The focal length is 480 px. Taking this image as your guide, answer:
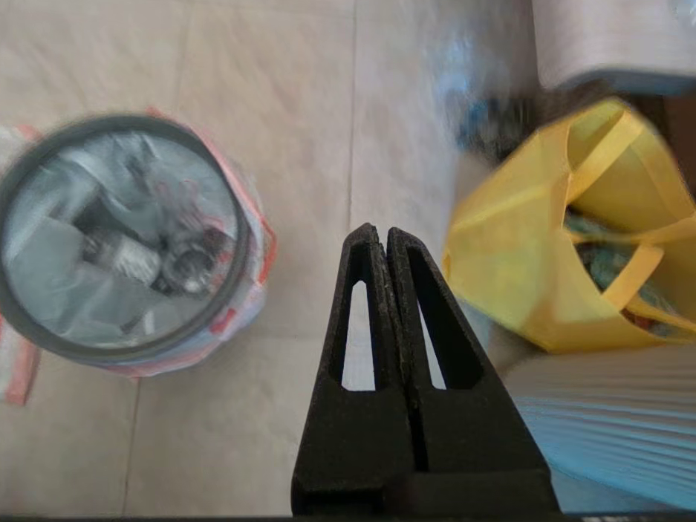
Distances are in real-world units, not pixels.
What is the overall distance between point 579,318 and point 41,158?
605 mm

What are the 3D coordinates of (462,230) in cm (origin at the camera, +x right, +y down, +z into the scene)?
(17.2, -4.7, 72.9)

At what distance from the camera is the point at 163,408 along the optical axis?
70.5 cm

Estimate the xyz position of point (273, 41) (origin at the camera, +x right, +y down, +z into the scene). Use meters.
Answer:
(-0.134, -0.392, 0.851)

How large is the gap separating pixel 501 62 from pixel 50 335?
73.4cm

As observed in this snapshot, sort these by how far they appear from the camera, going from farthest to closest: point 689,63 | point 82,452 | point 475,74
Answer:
point 475,74
point 82,452
point 689,63

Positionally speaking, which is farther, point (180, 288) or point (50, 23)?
point (50, 23)

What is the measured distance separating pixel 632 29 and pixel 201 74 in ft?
2.127

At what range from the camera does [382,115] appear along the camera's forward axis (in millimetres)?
844

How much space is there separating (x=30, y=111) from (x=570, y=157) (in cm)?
82.1

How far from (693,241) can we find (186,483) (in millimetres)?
705

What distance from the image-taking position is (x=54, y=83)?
0.796m

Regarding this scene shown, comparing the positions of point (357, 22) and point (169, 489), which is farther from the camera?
point (357, 22)

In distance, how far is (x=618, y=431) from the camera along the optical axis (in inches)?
17.08

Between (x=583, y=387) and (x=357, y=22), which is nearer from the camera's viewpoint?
(x=583, y=387)

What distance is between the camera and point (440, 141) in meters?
0.841

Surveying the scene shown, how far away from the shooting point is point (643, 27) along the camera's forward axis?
18.39 inches

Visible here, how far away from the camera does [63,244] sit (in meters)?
0.523

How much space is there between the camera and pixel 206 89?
0.819m

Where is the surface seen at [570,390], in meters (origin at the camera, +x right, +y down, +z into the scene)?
(0.236, 0.137, 0.509)

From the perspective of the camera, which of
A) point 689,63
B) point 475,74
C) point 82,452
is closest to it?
point 689,63

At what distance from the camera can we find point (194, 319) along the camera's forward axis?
487 mm

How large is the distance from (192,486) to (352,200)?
499 millimetres
